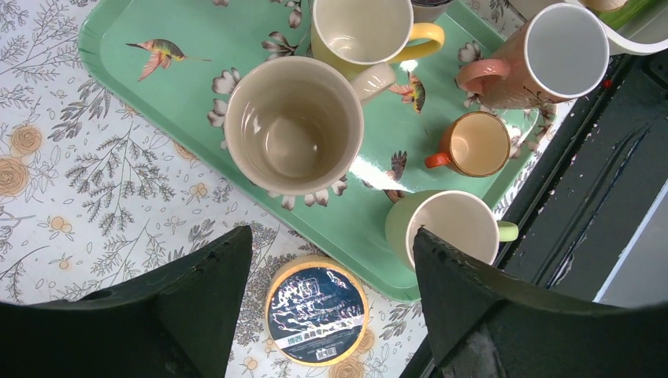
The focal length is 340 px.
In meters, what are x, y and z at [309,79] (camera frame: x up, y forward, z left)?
(0.081, 0.241, 0.019)

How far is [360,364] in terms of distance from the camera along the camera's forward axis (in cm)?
37.7

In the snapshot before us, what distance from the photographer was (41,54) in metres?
0.336

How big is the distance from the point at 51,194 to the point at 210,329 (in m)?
0.345

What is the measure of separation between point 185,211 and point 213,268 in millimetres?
277

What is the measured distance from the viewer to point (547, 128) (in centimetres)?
38.6

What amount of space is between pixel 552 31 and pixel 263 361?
43.5cm

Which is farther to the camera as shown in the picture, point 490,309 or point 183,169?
point 183,169

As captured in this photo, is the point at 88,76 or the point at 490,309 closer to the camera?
the point at 490,309

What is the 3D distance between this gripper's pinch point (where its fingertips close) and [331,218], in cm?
22.0

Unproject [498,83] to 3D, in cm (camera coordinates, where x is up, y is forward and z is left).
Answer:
(10.7, 32.7, -15.8)

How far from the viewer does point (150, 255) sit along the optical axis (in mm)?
350

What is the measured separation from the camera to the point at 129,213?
34.7 centimetres

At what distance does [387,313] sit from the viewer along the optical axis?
0.381 meters

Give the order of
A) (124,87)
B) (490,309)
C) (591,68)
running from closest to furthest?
(490,309), (591,68), (124,87)

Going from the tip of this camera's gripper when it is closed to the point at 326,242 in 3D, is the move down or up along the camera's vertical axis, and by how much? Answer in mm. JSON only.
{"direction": "down", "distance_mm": 35}

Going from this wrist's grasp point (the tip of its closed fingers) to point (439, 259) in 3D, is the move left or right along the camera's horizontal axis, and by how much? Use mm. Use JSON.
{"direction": "right", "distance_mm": 36}

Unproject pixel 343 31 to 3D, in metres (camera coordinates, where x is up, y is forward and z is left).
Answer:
(0.166, 0.347, -0.008)

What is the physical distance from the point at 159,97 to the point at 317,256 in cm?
23.3

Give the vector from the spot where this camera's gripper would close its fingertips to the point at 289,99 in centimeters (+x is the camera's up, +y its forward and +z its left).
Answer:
(9.9, 14.1, 3.7)

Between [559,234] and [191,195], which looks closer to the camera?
[191,195]

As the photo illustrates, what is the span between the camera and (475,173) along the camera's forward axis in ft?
1.095

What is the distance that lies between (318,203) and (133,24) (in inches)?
10.39

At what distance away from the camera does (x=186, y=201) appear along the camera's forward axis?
0.354m

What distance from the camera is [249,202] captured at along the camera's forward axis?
1.186 feet

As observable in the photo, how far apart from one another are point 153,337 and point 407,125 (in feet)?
1.142

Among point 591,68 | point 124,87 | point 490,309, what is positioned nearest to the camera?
point 490,309
